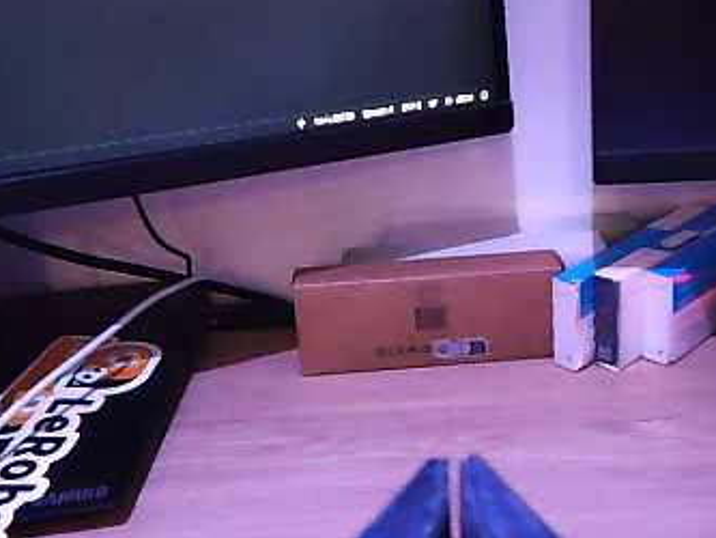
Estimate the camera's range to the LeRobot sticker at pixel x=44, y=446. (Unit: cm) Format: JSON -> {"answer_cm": 46.3}
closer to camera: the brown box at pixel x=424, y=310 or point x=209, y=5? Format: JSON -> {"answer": "point x=209, y=5"}
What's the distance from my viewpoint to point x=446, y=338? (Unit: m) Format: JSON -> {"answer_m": 0.536}
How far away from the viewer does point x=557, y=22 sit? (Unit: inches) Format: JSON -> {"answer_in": 20.8}
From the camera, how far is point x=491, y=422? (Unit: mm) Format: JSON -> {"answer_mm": 481}
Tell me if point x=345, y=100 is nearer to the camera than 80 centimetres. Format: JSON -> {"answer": true}
